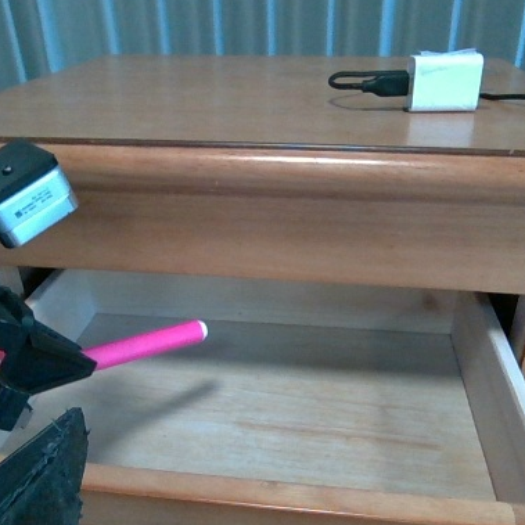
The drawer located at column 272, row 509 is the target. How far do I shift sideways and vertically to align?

Left 0.1 inches and down 4.4 inches.

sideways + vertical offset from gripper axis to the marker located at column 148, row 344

Left 2.9 inches and down 4.7 inches.

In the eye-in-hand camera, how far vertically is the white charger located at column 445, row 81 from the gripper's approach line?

Up 0.5 inches.

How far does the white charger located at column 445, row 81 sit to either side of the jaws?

Right 4.5 inches.

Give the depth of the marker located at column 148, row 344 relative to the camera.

~12.9 inches.

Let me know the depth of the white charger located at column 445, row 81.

~14.2 inches.

